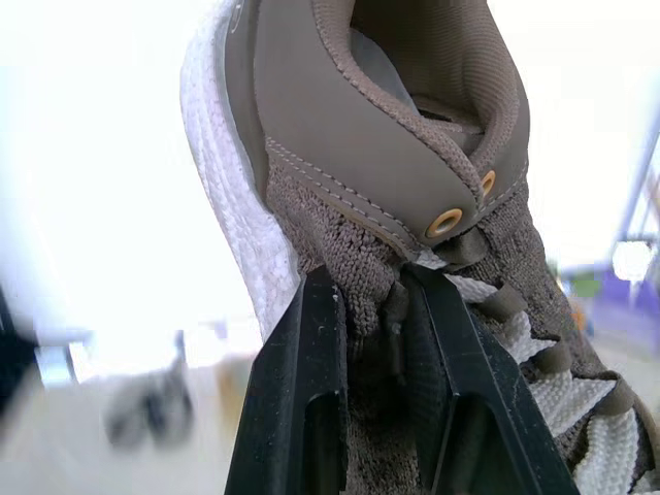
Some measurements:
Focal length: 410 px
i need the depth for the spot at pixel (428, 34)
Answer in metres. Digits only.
0.107

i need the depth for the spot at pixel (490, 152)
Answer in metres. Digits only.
0.082

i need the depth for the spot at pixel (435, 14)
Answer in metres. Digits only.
0.103

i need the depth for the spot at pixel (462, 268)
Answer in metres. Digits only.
0.098

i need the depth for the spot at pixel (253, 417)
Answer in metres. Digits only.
0.060

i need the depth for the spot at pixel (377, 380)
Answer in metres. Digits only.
0.082

